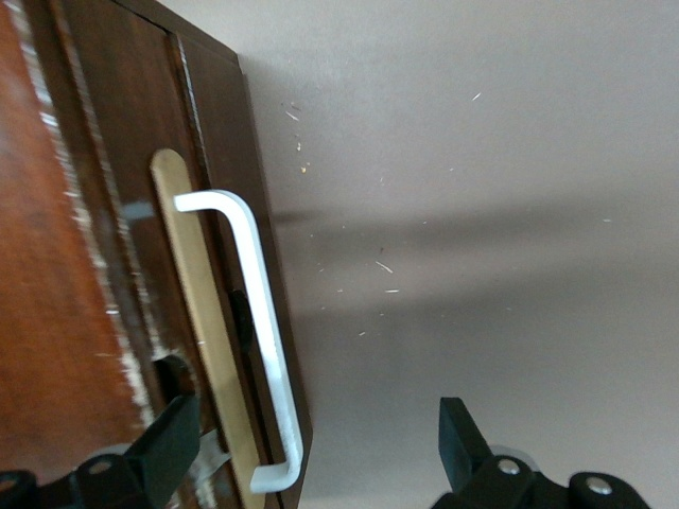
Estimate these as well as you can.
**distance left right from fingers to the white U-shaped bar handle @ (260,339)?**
30 mm left

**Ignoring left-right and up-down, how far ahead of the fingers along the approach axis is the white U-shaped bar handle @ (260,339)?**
39 mm

